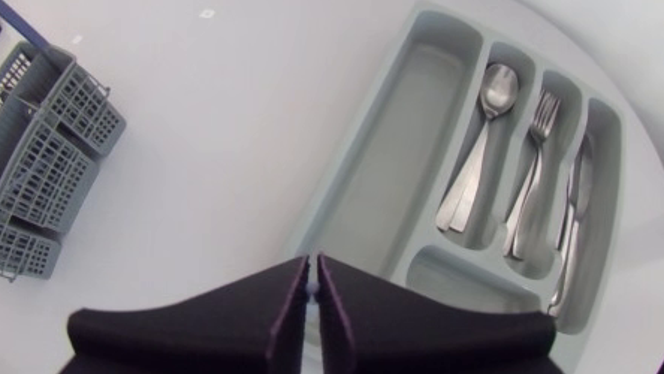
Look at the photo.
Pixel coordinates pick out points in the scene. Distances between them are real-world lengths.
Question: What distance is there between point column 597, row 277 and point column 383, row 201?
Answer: Around 8.9 inches.

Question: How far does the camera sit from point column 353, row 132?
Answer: 10.8 inches, roughly.

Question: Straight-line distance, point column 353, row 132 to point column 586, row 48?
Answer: 19.0 inches or so.

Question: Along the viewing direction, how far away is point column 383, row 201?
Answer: Estimated at 12.0 inches.

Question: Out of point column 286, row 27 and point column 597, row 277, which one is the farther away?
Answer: It's point column 286, row 27.

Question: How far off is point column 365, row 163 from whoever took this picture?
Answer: 12.5 inches from the camera.

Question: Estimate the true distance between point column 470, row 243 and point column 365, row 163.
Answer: The distance is about 4.8 inches.

